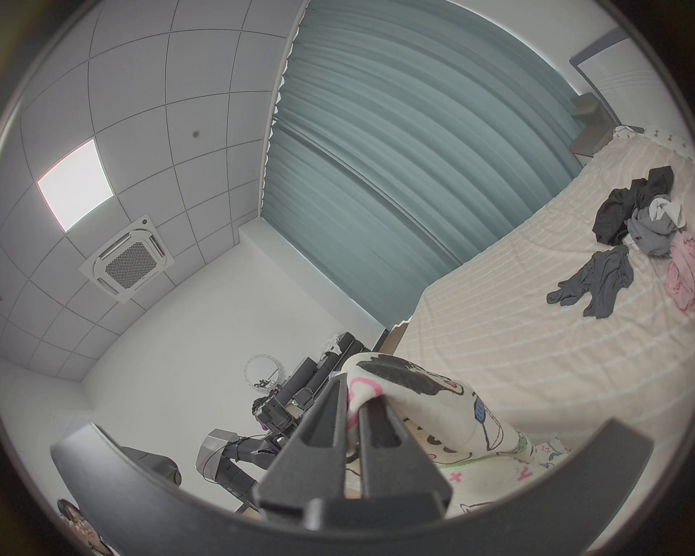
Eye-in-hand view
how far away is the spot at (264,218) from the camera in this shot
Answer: The z-distance from the camera to the spot at (264,218) is 3003 mm.
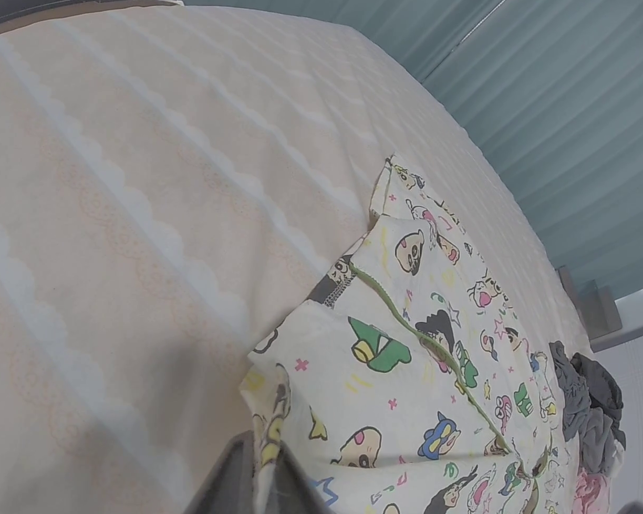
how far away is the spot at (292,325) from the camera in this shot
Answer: The z-distance from the camera to the spot at (292,325) is 130 mm.
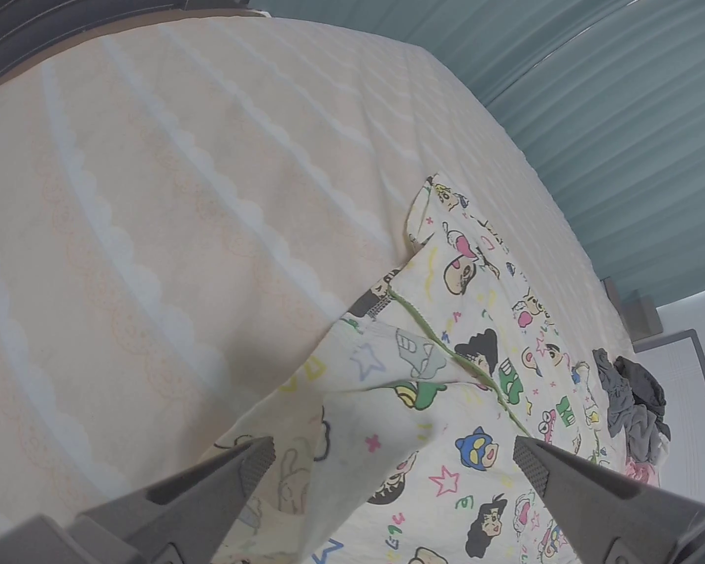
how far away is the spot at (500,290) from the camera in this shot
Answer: The z-distance from the camera to the spot at (500,290) is 267 mm.
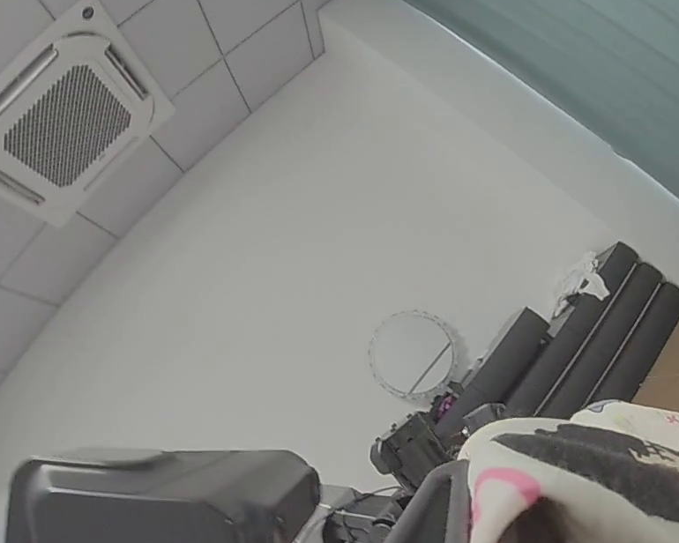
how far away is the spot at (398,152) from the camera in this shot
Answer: The z-distance from the camera to the spot at (398,152) is 2826 mm.
